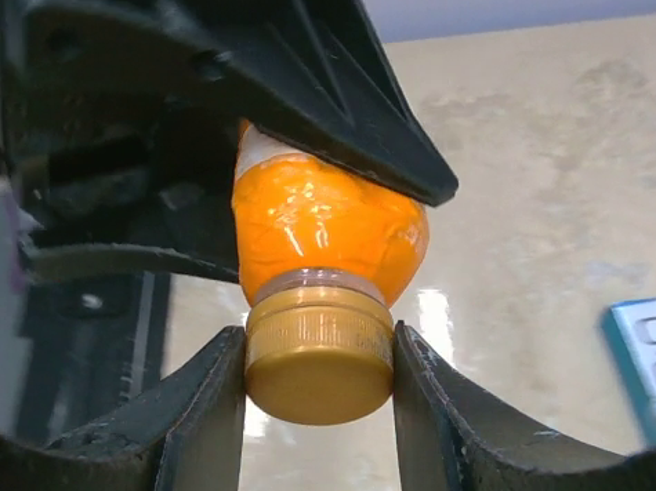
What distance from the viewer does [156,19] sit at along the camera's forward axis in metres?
0.127

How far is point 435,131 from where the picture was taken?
625mm

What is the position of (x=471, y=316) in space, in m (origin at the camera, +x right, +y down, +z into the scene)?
(0.136, 0.067, 0.511)

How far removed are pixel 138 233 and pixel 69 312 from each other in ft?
1.362

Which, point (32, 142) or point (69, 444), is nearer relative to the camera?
point (69, 444)

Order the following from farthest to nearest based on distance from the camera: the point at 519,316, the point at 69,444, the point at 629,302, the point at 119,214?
the point at 519,316 → the point at 629,302 → the point at 119,214 → the point at 69,444

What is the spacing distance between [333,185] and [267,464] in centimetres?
38.1

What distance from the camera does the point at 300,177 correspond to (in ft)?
0.495

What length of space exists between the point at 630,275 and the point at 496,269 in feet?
0.408

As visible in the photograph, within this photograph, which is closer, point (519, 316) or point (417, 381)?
point (417, 381)

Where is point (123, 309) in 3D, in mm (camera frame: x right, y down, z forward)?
(-208, 66, 549)

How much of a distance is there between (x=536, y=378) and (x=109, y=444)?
0.470 meters

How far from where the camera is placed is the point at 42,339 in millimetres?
543

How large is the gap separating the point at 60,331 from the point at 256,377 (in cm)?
49.3

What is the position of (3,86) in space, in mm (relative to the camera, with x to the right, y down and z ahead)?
(-81, -40, 136)

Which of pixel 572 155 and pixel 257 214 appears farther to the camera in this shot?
pixel 572 155

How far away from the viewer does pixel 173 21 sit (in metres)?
0.131

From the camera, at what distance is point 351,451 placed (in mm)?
463

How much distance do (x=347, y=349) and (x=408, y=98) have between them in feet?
1.882

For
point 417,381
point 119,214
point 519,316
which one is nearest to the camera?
point 417,381

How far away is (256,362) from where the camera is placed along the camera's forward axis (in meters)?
0.128

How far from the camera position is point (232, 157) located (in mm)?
225

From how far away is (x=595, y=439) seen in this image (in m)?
0.446
